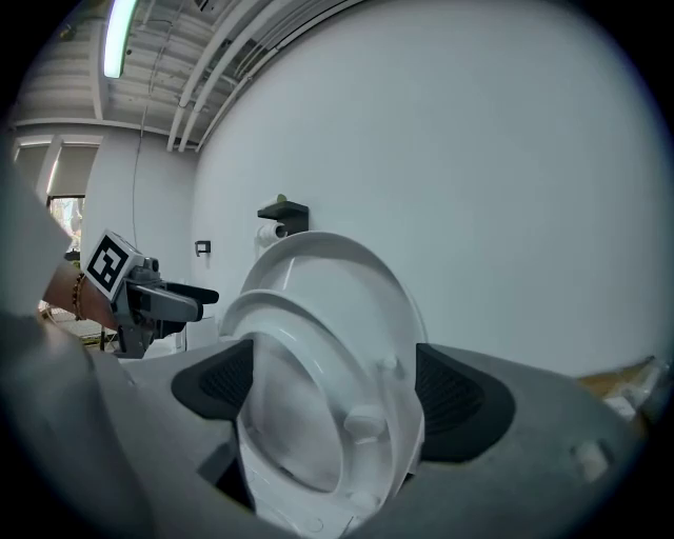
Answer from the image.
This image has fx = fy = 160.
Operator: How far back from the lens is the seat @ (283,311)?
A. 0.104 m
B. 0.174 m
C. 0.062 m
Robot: B
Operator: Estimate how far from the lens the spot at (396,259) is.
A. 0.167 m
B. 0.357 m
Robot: B
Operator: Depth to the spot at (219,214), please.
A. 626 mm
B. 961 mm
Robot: B
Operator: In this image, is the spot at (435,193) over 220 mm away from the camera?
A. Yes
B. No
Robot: A
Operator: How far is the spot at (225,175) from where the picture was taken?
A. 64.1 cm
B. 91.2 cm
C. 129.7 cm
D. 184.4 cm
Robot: B
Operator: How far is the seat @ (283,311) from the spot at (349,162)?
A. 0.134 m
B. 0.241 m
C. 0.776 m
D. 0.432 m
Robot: D
